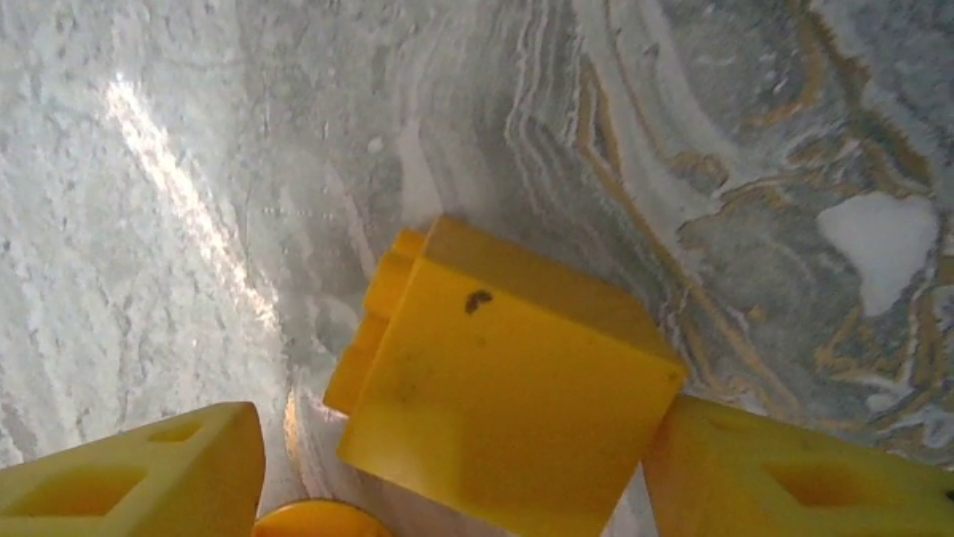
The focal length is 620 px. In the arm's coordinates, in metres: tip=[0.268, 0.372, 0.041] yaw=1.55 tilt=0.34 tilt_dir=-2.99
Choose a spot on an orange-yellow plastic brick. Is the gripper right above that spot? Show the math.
Orange-yellow plastic brick: at (505, 384)
Going straight down, the gripper lands at: (453, 429)
Gap right in the image ≈ 0.007 m
Gap up in the image ≈ 0.010 m
Image right, in the arm's axes = (cos(yaw), sin(yaw)) = (cos(1.55), sin(1.55)) = (0.021, 1.000)
Image up, in the arm's axes = (-sin(yaw), cos(yaw)) = (-1.000, 0.021)
Move = gap right × image right + gap up × image up = 0.007 × (0.021, 1.000) + 0.010 × (-1.000, 0.021) = (-0.010, 0.007) m
New position = tip + move = (0.268, 0.372) + (-0.010, 0.007) = (0.258, 0.379) m
Distance to move = √((-0.010)² + 0.007²) = 0.012 m
Lined up (within 0.02 m)? 0.012 < 0.02, so yes
